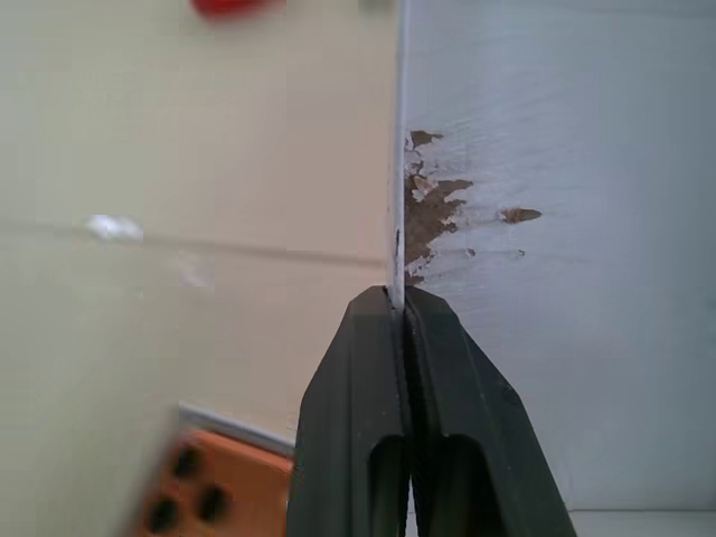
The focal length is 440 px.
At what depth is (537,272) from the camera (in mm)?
135

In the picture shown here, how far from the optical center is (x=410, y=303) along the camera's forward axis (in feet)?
0.262

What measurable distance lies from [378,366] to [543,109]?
0.411 feet

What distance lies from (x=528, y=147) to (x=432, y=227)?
0.150 feet

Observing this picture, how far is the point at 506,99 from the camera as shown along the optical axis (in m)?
0.149

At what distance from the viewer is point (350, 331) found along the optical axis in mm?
75

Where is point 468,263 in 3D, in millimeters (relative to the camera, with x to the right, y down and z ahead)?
(35, -1, 132)

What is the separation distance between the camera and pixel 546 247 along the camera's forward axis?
137 mm

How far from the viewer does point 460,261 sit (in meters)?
0.132

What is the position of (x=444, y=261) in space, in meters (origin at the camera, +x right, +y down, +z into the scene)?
(0.028, -0.002, 0.132)

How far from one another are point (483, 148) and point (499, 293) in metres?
0.049

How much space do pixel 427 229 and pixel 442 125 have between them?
0.038 meters

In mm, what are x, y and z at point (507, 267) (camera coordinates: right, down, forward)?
(47, 0, 134)

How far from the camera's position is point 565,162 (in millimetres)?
146

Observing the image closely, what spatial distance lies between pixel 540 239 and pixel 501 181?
0.87 inches

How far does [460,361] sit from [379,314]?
0.68 inches

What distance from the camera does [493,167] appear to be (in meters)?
0.143

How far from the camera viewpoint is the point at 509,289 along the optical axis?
13.2 cm
